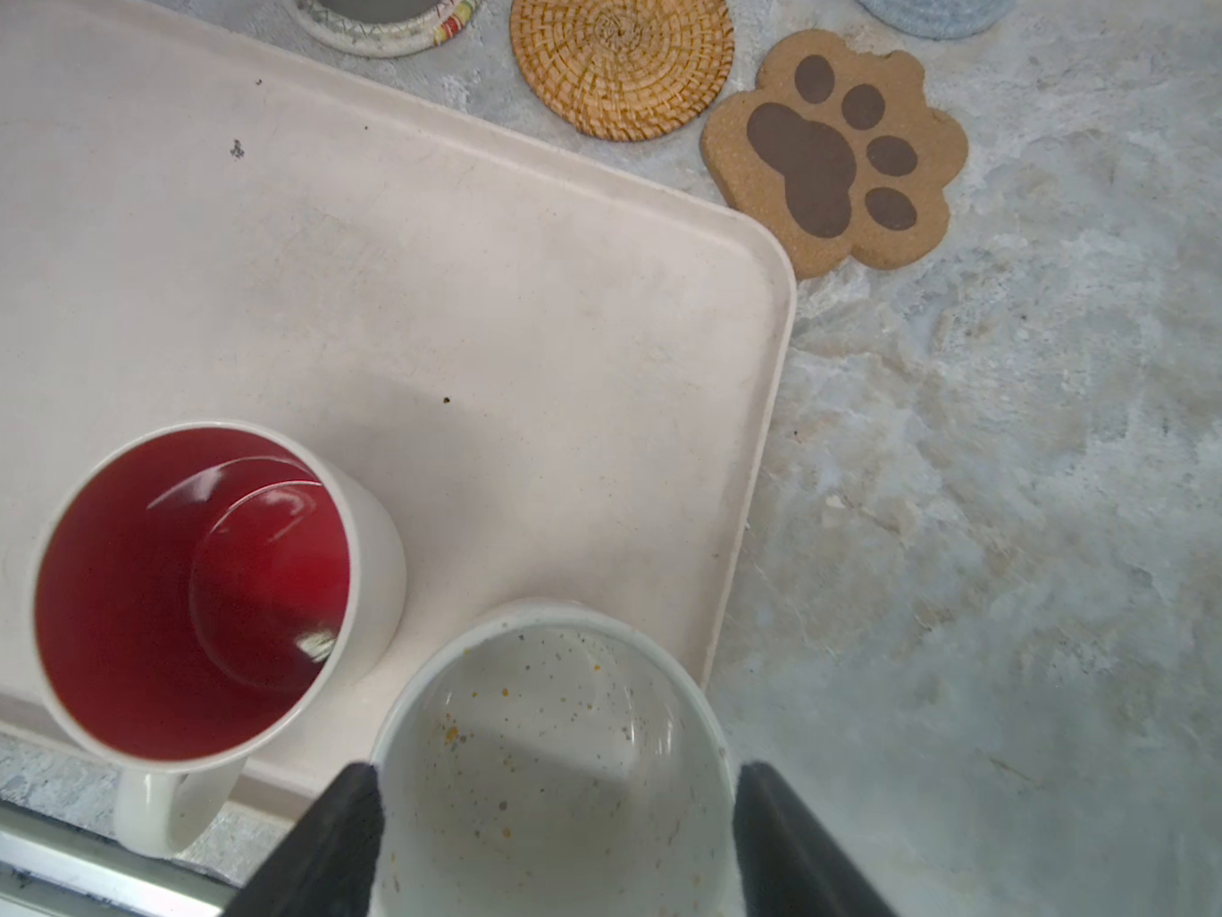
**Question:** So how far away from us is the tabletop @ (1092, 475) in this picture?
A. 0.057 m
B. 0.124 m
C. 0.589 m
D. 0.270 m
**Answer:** D. 0.270 m

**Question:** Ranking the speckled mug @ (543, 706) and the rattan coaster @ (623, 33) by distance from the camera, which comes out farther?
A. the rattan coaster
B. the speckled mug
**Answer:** A. the rattan coaster

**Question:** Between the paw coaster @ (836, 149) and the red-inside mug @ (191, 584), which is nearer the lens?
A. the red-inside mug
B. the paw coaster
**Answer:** A. the red-inside mug

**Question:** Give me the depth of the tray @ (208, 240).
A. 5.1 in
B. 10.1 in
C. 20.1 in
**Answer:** B. 10.1 in

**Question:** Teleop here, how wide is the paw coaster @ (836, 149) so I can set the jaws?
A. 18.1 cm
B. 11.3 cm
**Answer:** B. 11.3 cm

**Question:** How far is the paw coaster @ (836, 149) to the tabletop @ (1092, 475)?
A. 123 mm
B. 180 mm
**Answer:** B. 180 mm

